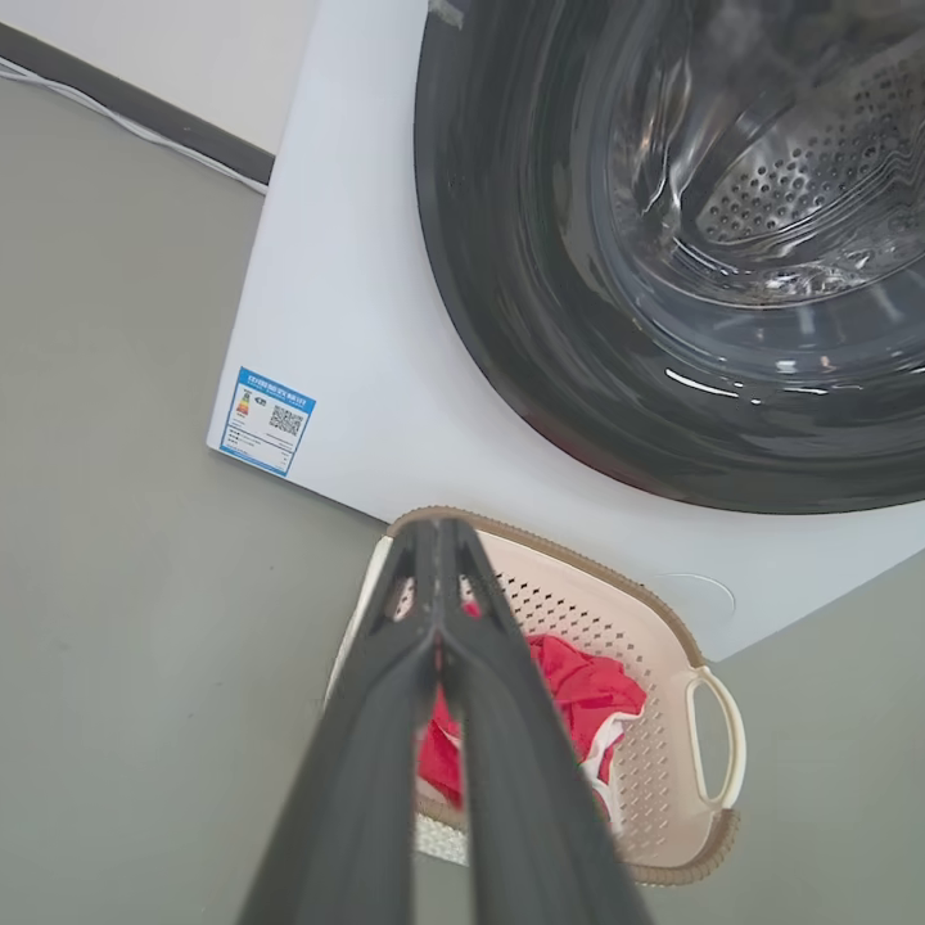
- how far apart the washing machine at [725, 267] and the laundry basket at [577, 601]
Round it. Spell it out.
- Twelve inches.
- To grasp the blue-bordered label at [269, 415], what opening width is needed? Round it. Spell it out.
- Three inches.
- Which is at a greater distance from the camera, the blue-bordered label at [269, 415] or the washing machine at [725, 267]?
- The blue-bordered label.
